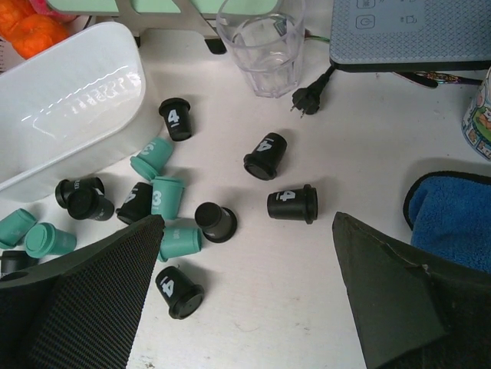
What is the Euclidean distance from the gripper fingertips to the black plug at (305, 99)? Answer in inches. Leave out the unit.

8.0

